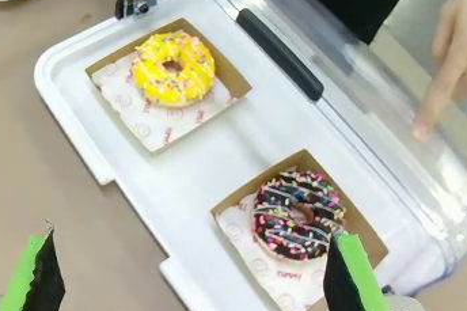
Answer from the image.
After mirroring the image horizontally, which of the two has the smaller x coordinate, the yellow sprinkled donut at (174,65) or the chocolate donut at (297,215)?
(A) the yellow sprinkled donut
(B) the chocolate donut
(B) the chocolate donut
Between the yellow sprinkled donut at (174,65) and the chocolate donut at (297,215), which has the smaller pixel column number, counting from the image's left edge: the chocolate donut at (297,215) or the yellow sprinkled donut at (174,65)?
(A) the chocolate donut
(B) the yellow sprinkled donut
(B) the yellow sprinkled donut
